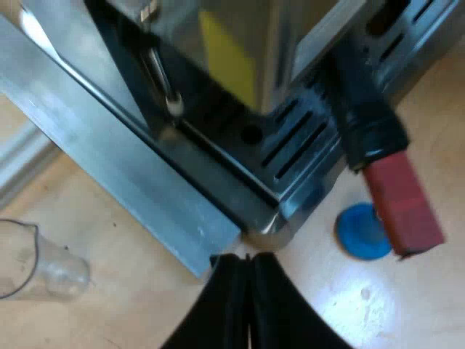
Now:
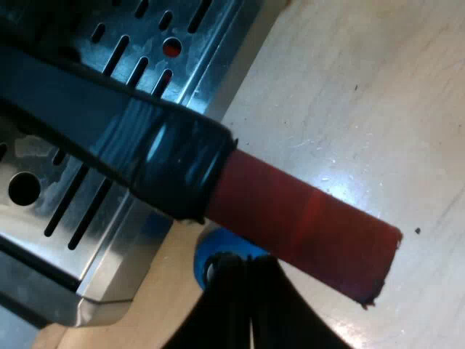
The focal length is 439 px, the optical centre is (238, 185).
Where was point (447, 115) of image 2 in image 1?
out of view
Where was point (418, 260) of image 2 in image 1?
out of view
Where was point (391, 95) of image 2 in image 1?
out of view
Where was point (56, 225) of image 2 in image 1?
[270, 160]
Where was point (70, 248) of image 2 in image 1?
[276, 177]
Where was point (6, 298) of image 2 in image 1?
[225, 201]
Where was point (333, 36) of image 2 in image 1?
out of view
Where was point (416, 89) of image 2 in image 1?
out of view
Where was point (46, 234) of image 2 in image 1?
[259, 167]
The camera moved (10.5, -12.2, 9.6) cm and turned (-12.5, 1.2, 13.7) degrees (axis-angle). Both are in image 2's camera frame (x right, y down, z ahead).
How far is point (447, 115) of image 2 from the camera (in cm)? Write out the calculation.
In image 1: out of view, so can't triangulate
Estimated depth ≈ 30.6 cm
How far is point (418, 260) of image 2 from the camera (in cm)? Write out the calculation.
In image 1: out of view, so can't triangulate
Estimated depth ≈ 29.7 cm
